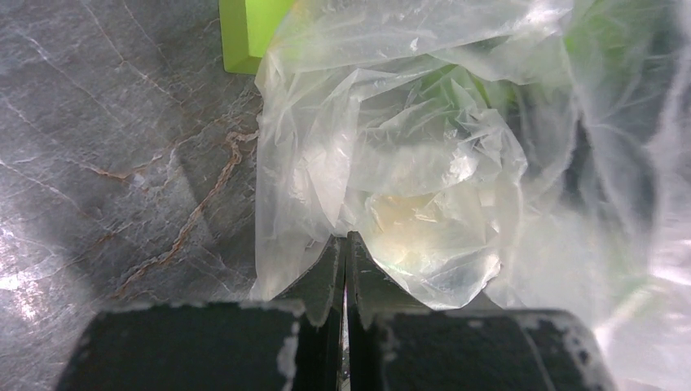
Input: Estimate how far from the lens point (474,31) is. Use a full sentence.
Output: Measured from the camera, point (474,31) is 15.7cm away.
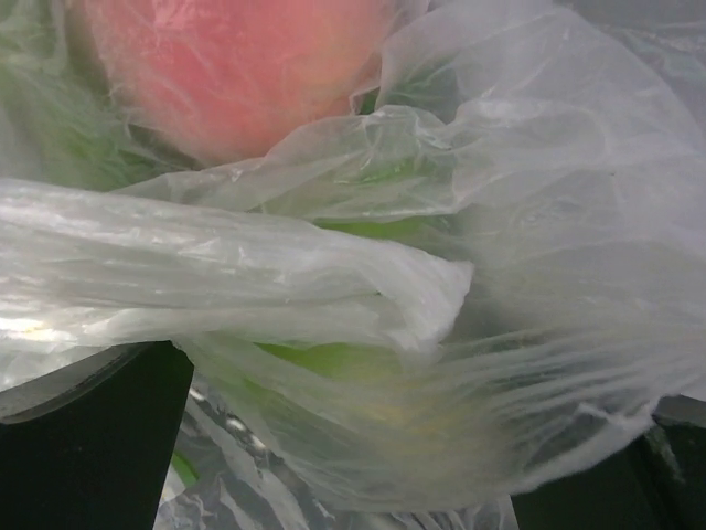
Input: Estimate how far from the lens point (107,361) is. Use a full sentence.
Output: Measured from the camera, point (107,361) is 9.9cm away.
